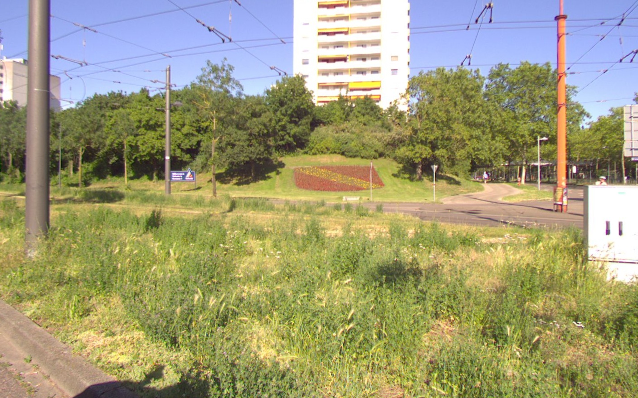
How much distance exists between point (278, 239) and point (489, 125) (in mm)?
67115

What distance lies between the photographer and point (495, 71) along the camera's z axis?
2863 inches

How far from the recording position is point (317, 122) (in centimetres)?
5771

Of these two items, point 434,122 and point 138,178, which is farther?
point 138,178

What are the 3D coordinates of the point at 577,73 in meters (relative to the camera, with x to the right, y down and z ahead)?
(13.40, -6.33, 23.05)

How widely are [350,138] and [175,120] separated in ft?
69.4

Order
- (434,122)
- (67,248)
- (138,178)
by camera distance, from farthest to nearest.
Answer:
(138,178)
(434,122)
(67,248)

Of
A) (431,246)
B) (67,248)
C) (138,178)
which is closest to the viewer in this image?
(67,248)

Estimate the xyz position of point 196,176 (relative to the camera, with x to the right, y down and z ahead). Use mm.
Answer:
(-14659, -2669, 53870)

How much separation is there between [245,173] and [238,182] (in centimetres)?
310

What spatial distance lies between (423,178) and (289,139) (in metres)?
15.9

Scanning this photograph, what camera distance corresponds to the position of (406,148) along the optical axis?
5254 centimetres

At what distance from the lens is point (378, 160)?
53.4 m

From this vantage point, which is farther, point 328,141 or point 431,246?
point 328,141

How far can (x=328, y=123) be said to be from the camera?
58365 millimetres

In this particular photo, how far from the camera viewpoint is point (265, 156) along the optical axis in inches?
1767

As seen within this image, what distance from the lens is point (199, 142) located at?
56034mm

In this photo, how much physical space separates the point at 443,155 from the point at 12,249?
137ft

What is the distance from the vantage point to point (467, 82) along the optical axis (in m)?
72.7

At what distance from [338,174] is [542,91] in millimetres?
39644

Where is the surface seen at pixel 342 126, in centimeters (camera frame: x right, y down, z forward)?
(304, -919, 5814)

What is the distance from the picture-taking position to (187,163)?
183 feet

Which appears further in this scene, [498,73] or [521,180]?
[498,73]
